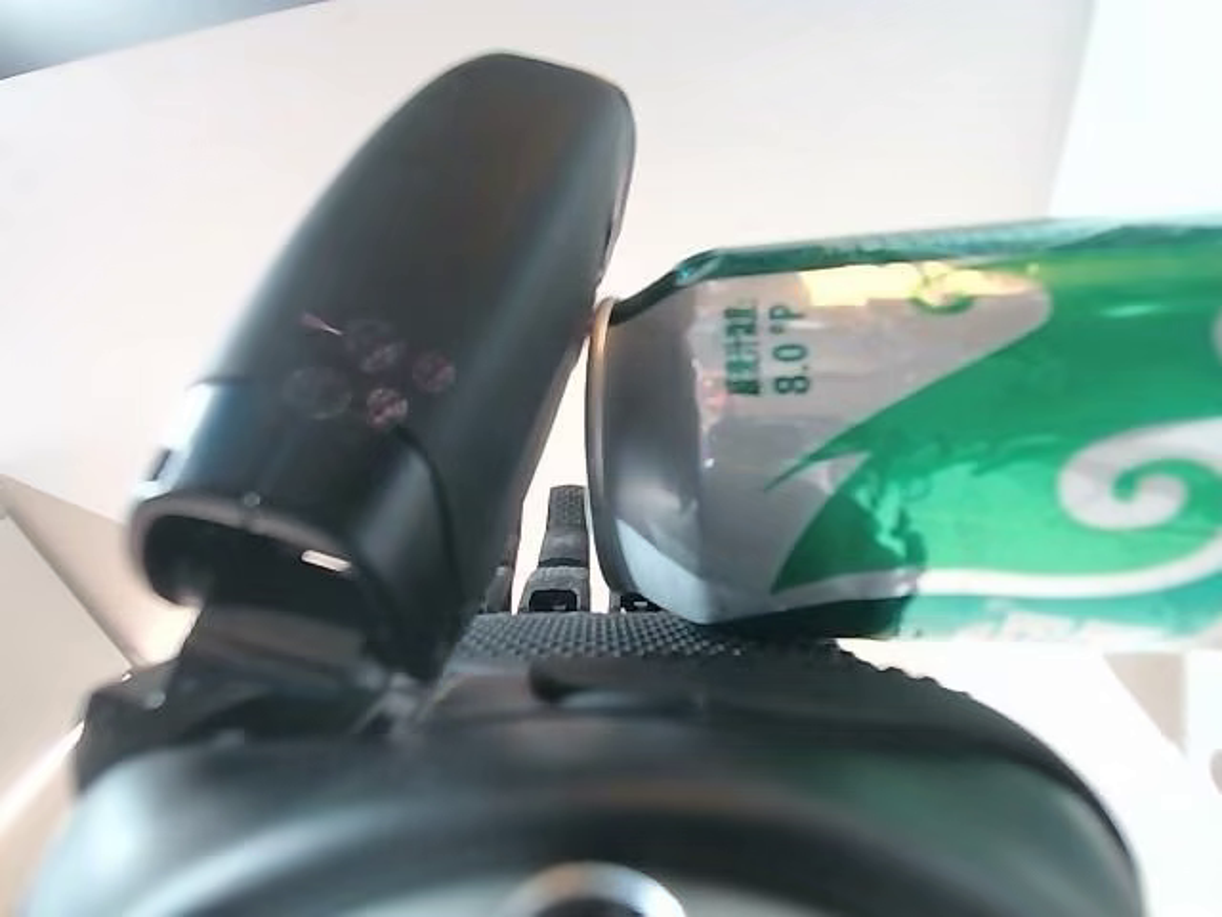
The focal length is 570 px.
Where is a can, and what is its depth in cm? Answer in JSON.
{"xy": [917, 440], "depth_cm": 6.9}
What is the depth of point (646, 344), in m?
0.08
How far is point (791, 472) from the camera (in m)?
0.07
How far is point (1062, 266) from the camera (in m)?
0.07
